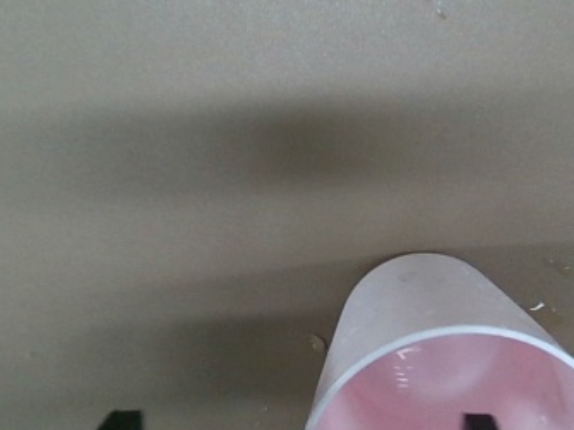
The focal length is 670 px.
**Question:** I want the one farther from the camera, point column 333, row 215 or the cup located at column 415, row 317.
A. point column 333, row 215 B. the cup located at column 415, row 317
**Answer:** A

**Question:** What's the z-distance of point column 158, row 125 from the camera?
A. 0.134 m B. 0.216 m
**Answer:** B

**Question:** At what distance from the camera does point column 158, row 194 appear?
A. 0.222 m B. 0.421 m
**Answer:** A

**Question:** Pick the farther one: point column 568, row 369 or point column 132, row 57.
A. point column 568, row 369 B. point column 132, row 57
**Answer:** B

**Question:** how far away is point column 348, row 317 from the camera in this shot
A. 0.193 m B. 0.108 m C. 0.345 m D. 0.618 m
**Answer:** A

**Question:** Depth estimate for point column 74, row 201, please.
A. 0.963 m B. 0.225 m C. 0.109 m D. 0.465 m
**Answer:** B

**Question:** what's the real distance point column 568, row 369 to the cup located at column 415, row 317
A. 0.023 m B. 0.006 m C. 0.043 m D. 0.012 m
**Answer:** C

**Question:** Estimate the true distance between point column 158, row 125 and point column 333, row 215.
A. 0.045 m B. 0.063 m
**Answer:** B

